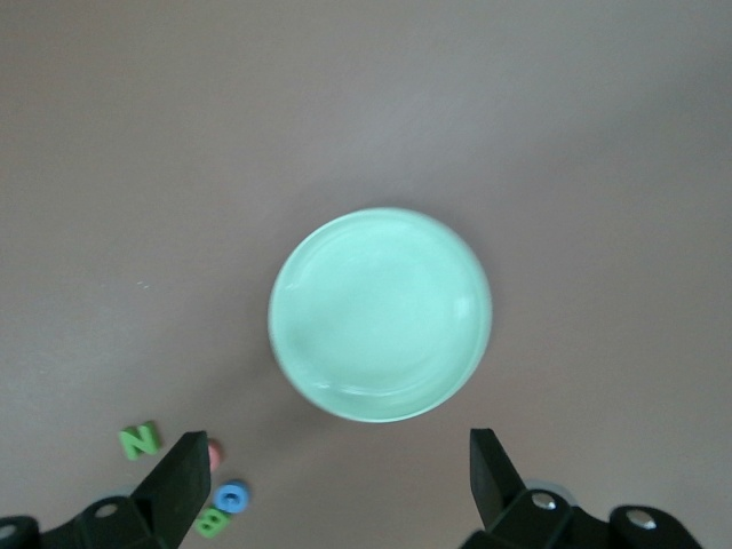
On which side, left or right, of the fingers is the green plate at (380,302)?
right
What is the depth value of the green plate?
about 0.420m
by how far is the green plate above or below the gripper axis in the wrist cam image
0.005m up
